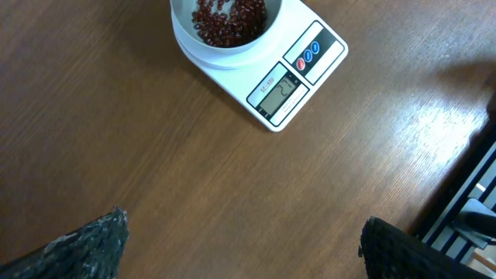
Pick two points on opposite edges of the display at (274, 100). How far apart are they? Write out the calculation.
Actual size ≈ 5.2 cm
Edges: (265, 111), (290, 81)
Size in the image = √((290 - 265)² + (111 - 81)²) = 39 px
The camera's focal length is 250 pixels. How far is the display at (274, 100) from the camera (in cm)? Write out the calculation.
Distance = focal length · actual size / size in the image = 250 · 5.2 / 39 = 33.3 cm
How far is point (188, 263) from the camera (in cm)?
33.9
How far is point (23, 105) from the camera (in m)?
0.35
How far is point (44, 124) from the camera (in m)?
0.35
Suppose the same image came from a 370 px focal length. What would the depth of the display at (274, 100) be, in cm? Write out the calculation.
Distance = focal length · actual size / size in the image = 370 · 5.2 / 39 = 49.3 cm
